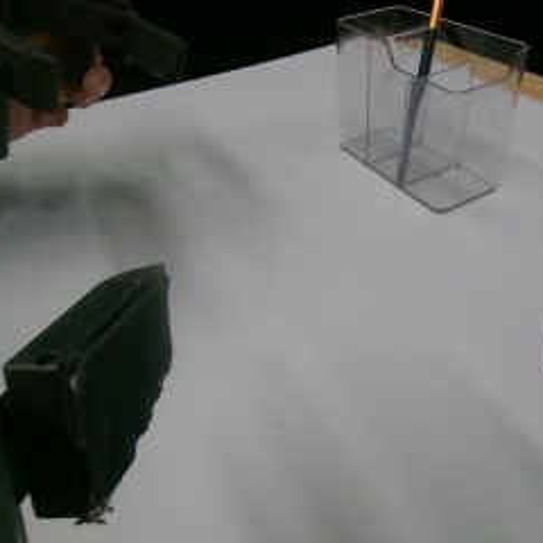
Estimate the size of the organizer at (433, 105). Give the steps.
Real span ≈ 13.0 cm
Opposite edges: (340, 90), (510, 130)
Apparent span = √((510 − 340)² + (130 − 90)²) = 175 px
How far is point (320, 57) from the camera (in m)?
0.588
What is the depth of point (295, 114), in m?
0.472
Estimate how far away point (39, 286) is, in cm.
30.6
